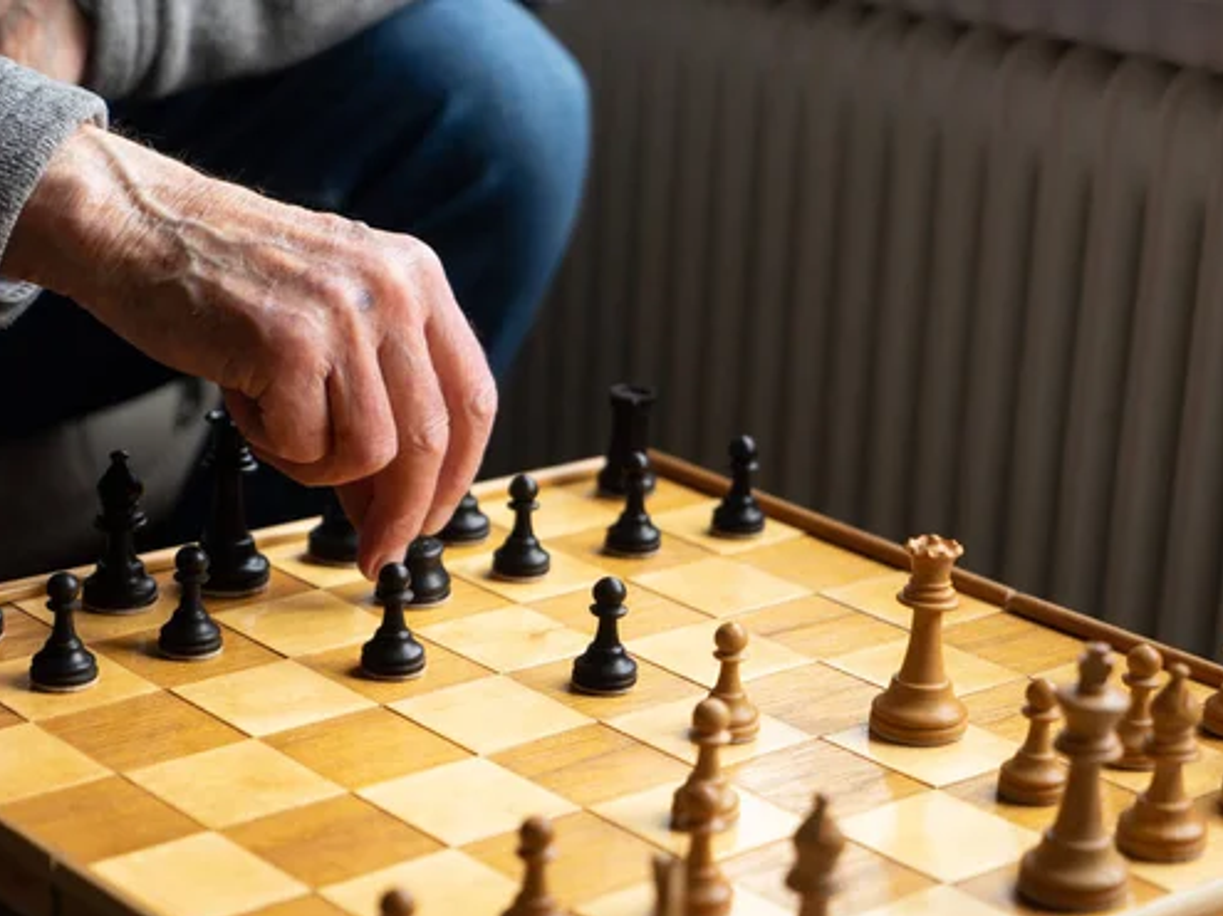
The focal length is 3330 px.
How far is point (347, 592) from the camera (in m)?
1.410
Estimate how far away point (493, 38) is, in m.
1.728
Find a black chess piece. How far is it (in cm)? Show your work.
Pixel: (231, 516)
Edge pixels: (224, 412), (236, 595)
Size in the image = √((236 - 224)² + (595 - 412)²) = 183 px
True size ≈ 7.8 cm
Distance from the camera = focal length · true size / size in the image = 3330 · 7.8 / 183 = 141.9 cm
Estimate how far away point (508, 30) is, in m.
1.744
